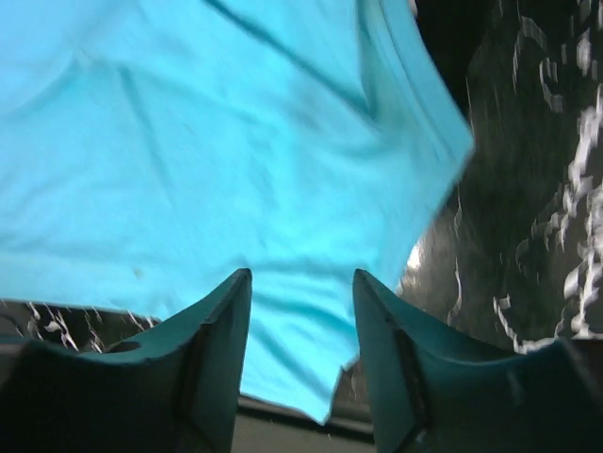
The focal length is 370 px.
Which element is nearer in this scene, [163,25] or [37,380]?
[37,380]

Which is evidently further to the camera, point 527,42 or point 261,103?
point 261,103

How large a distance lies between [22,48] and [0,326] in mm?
319

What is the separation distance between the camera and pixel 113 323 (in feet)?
1.20

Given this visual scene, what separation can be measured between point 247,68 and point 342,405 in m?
0.28

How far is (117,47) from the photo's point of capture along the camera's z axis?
236 mm

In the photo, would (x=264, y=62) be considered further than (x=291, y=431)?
No

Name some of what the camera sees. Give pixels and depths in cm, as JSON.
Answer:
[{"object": "blue shirt", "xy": [189, 142], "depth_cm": 26.5}]

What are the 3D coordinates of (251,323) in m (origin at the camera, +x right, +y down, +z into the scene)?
(-0.046, 0.079, 0.314)

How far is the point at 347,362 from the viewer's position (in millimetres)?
301

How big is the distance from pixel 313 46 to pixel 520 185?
149mm

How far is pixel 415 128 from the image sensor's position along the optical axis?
0.22 m

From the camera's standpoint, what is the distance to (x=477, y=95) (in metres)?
0.21

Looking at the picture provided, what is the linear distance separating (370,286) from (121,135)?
0.24m

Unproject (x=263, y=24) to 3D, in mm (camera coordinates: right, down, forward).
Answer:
(-25, -122, 217)

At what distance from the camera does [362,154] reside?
0.776 ft

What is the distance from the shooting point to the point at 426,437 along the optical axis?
6.9 centimetres

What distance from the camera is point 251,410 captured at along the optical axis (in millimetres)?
358
